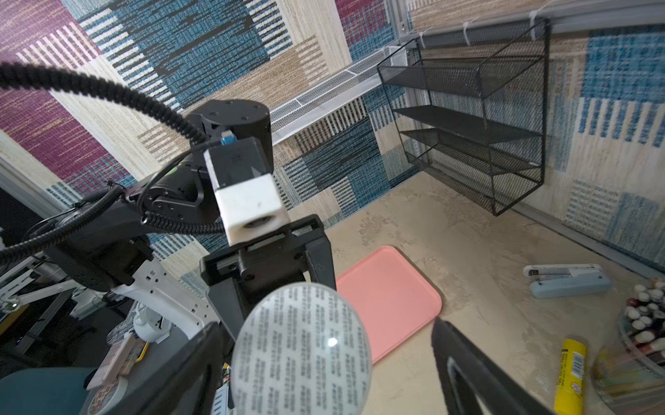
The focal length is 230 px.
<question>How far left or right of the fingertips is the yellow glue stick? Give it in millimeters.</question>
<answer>right: 322 mm</answer>
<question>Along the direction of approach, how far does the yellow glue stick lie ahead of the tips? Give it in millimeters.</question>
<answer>~111 mm</answer>
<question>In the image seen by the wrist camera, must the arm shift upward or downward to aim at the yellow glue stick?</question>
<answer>down</answer>
